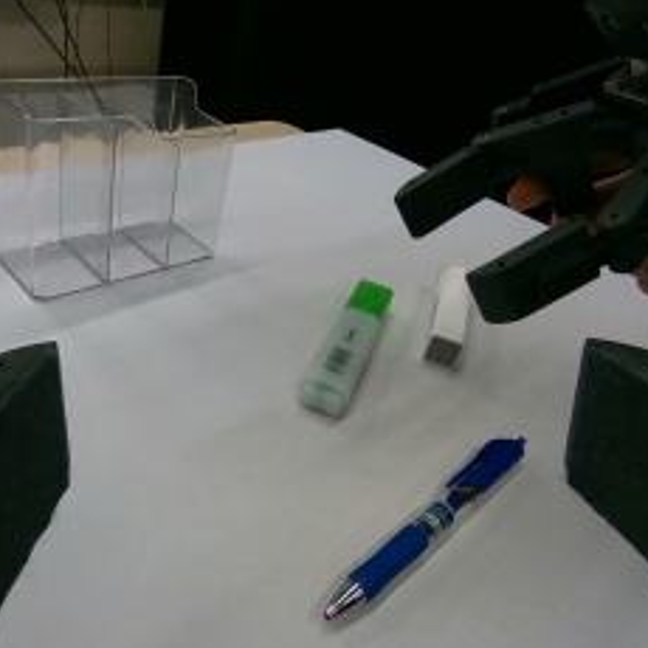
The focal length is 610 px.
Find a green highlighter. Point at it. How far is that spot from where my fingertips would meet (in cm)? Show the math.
Where the fingertips would meet: pixel (322, 367), depth ≈ 11.4 cm
Green highlighter: pixel (339, 362), depth ≈ 31.4 cm
Forward = object depth - fingertip depth = 31.4 - 11.4 = 20.0 cm
Right of the fingertips ≈ 2.6 cm
Down from the fingertips ≈ 1.0 cm
Total distance = sqrt(forward^2 + right^2 + down^2) = sqrt(20.0^2 + 2.6^2 + 1.0^2) = 20.2 cm
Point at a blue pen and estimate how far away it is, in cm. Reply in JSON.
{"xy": [500, 452], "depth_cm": 28.7}
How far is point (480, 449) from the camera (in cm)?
30.4
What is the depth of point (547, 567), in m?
0.251
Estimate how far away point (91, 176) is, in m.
0.312
